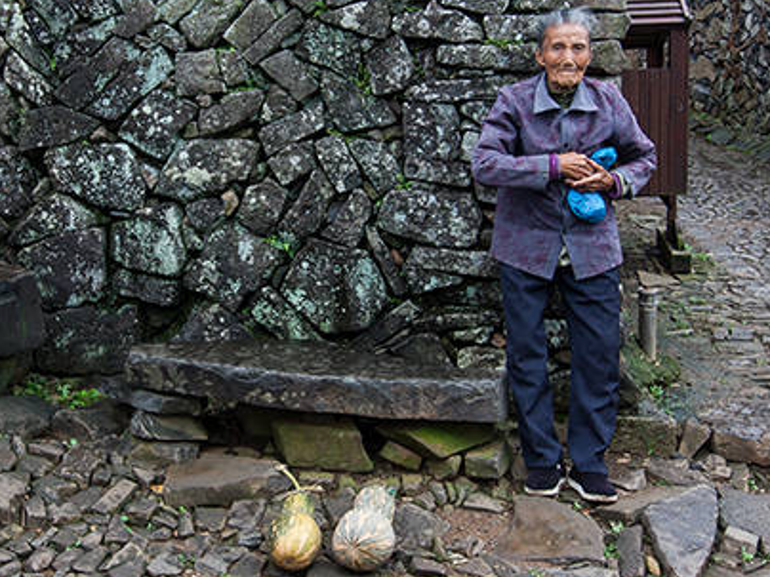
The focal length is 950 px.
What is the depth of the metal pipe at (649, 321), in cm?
487.9
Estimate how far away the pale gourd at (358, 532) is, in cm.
353.1
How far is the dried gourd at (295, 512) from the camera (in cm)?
356.2
